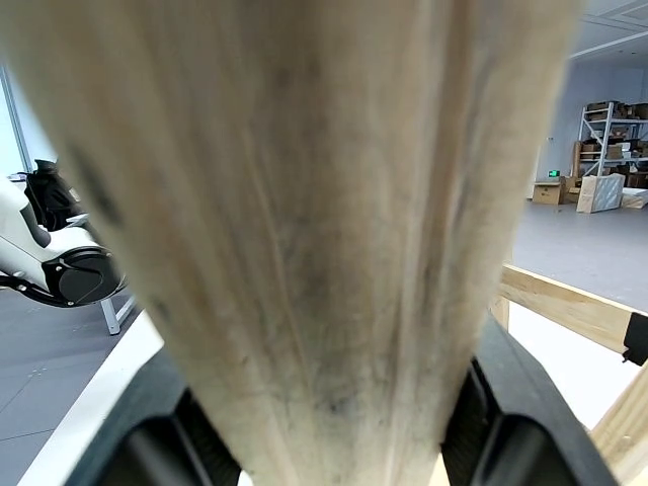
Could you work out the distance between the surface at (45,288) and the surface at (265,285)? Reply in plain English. Around 39.8 centimeters.
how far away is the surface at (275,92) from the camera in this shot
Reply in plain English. 5.1 centimeters.
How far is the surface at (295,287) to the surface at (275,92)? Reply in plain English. Straight line: 3.5 centimeters.
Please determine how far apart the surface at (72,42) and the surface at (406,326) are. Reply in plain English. I get 9.5 centimeters.
